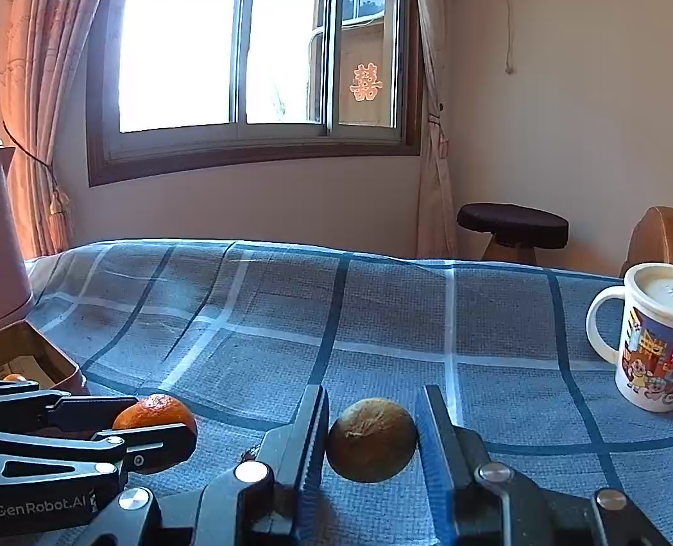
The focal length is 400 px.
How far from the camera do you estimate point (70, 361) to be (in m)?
0.225

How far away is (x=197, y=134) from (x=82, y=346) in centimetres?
117.4

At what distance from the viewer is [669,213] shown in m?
0.955

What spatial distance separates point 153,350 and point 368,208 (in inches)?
71.63

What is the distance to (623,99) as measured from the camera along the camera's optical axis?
1.599 m

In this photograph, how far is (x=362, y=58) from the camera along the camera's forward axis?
195.1 cm

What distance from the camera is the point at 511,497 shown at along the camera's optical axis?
6.2 centimetres

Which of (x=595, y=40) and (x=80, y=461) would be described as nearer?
(x=80, y=461)

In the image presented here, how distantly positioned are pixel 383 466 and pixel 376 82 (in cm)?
230.0

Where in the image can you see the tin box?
(23, 347)

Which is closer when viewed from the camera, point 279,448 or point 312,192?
point 279,448

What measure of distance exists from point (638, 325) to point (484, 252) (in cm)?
206.9

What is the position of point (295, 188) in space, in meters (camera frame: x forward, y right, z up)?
(1.669, -0.179, 0.366)

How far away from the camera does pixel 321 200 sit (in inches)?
70.88

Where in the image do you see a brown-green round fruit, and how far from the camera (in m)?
(372, 442), 0.105 m

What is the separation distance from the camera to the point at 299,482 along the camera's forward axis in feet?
0.246

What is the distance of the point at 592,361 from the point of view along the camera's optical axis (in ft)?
0.952

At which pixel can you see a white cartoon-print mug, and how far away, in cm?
(666,339), 20.1 cm

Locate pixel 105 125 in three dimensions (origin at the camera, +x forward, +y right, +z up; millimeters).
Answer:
(1030, -736, 470)

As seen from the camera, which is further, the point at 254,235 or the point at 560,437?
the point at 254,235
